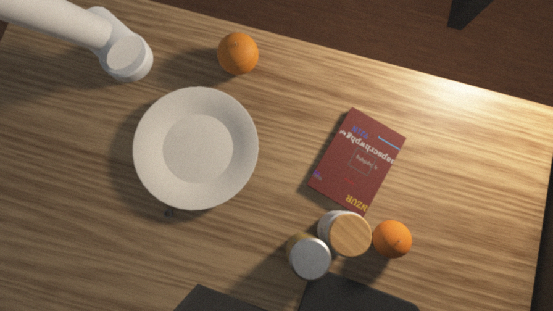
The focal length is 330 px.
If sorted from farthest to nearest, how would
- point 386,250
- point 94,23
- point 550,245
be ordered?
point 550,245
point 386,250
point 94,23

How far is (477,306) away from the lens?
623 mm

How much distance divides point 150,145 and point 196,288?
290 millimetres

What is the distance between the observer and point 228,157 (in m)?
0.651

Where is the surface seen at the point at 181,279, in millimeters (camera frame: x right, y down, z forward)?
(-179, 233, 619)

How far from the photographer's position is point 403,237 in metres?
0.579

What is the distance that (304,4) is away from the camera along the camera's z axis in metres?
1.640

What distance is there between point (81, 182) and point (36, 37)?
323 mm

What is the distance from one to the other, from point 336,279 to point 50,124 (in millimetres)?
637

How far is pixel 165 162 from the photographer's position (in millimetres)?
647

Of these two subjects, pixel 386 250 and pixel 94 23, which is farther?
pixel 386 250

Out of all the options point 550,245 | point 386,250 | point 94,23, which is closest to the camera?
point 94,23

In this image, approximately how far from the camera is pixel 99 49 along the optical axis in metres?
0.557

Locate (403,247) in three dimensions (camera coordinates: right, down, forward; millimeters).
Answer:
(223, 161, 577)

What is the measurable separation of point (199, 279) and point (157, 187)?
7.48 inches

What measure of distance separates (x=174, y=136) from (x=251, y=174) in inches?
6.80

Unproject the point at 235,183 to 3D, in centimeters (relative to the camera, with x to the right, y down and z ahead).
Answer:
(-7.9, 5.4, 63.1)

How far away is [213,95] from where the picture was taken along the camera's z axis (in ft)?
2.149

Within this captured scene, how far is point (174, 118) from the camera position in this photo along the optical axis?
65.9cm

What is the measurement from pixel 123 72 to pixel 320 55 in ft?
1.293

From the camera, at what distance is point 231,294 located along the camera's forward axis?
2.024 ft

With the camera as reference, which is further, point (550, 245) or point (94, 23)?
point (550, 245)
